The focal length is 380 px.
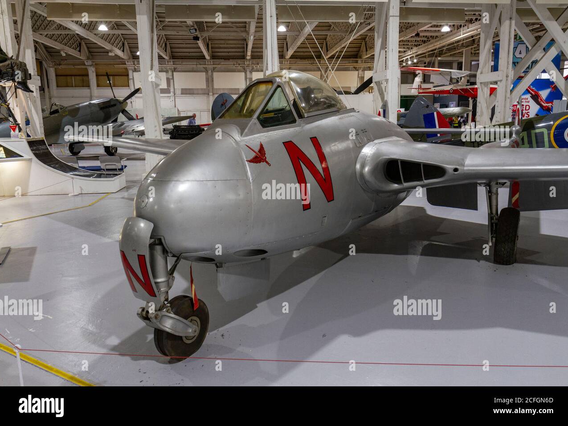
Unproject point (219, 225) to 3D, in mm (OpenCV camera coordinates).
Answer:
(-540, 106, 3218)

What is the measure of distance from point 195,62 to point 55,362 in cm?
3470

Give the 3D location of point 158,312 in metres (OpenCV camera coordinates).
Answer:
(-1.02, 0.81, 3.13)

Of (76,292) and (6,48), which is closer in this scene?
(76,292)

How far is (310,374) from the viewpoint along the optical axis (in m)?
3.17

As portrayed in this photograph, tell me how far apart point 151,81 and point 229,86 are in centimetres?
2747

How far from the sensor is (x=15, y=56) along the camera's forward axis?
10375 mm

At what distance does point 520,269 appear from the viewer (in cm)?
539

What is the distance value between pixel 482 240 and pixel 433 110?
7.11 meters

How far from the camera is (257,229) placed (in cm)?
345

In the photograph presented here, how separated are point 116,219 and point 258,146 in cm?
598

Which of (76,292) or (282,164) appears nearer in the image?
(282,164)

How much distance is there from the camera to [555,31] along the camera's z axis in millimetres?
10989

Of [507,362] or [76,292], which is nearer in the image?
[507,362]

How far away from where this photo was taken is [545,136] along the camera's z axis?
8928mm

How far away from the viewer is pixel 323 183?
4037 mm

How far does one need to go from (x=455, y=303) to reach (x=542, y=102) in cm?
2335

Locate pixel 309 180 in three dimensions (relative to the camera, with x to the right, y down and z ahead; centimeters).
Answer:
(26, -33, 388)

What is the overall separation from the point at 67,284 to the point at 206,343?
2665 millimetres

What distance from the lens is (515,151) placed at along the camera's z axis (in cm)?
451

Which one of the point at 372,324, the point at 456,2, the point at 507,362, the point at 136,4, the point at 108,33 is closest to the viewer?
the point at 507,362

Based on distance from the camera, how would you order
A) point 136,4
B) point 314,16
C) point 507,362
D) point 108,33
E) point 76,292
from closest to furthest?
point 507,362
point 76,292
point 136,4
point 314,16
point 108,33

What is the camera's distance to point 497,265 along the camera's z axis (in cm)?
553
